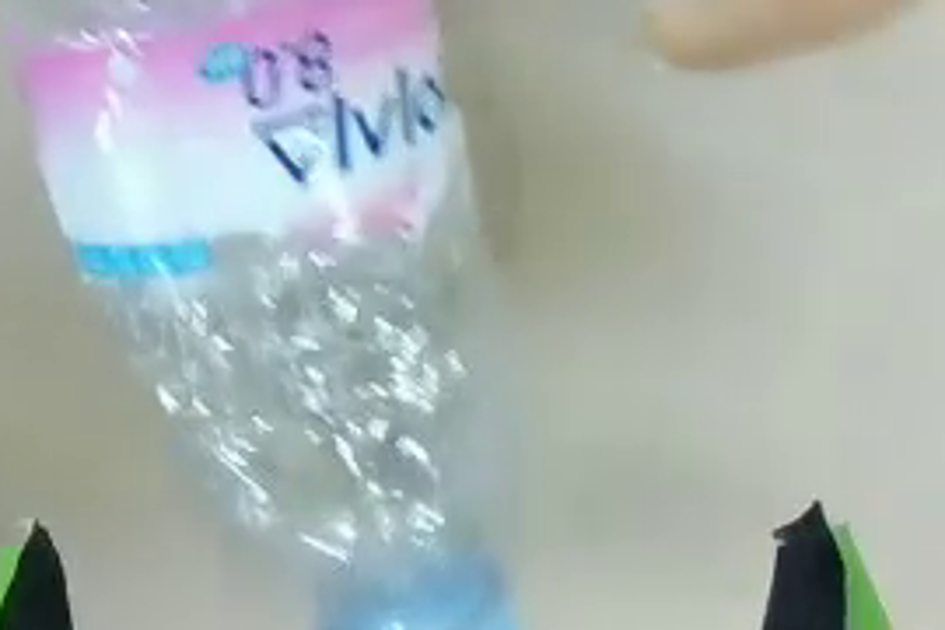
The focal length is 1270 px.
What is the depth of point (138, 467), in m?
0.221
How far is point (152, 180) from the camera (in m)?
0.158
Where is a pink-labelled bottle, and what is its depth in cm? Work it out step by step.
Position in the image: (246, 250)
Edge pixels: (57, 224), (459, 130)
Span in pixels = sqrt((459 - 57)**2 + (224 - 130)**2) = 413 px
Actual span ~ 5.5 cm
Depth = focal length * actual span / span in pixels = 1270 * 5.5 / 413 = 16.9 cm
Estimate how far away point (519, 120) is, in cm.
20.3
